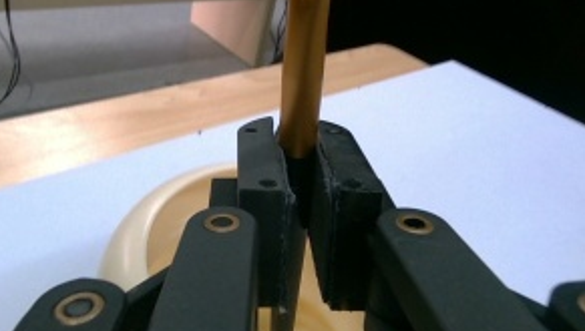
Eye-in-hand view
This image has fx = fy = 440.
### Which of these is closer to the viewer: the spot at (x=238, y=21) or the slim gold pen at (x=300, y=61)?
The slim gold pen at (x=300, y=61) is closer.

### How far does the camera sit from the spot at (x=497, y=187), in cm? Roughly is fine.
The depth is 37 cm.

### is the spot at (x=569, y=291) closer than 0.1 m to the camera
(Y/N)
Y

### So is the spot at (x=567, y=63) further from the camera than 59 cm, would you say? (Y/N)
Y

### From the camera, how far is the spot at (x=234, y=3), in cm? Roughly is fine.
Roughly 199 cm.

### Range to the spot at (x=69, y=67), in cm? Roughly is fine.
Close to 167 cm.

